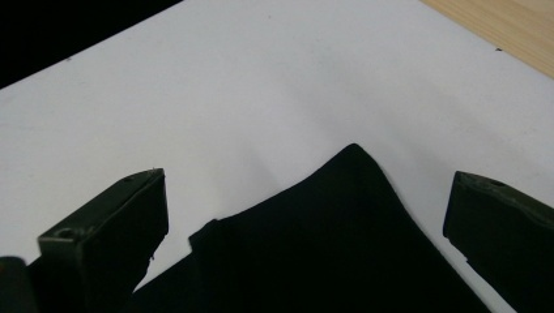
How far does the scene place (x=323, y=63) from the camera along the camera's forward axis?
19.6cm

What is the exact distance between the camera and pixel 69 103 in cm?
21.5

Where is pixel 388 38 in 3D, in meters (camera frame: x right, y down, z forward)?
(0.079, -0.083, 0.198)

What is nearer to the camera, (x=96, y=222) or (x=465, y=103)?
(x=96, y=222)

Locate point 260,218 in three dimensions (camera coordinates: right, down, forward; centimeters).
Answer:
(-0.8, 3.3, 15.0)

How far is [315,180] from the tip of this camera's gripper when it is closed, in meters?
0.045

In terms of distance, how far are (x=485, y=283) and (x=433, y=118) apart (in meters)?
0.088

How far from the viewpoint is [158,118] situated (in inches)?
7.65

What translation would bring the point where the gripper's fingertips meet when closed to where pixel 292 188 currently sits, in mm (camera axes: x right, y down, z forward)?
(0, 11, 43)

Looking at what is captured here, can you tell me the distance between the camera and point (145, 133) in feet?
0.621

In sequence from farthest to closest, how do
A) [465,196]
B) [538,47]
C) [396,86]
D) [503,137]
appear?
[538,47]
[396,86]
[503,137]
[465,196]

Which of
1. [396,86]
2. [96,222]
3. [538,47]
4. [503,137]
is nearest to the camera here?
[96,222]

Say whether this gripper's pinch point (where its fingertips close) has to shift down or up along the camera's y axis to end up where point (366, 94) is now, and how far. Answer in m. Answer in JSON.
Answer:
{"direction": "up", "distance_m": 0.046}

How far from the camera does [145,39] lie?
238mm

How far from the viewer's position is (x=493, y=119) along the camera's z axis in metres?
0.158

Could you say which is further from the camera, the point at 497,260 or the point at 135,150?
the point at 135,150

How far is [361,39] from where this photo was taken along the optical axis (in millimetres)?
202

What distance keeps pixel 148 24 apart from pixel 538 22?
314mm

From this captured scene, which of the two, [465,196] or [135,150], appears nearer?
[465,196]

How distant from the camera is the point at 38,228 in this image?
0.548 feet

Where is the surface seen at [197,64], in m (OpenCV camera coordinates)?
(-0.059, -0.069, 0.214)

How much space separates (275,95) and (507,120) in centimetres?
13.5

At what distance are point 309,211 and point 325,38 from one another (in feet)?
0.431

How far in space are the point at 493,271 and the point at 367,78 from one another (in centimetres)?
13.7

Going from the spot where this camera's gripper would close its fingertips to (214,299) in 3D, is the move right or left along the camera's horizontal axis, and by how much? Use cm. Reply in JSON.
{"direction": "left", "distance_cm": 3.7}

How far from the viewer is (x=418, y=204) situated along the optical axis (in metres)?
0.142

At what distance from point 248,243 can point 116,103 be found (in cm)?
14.6
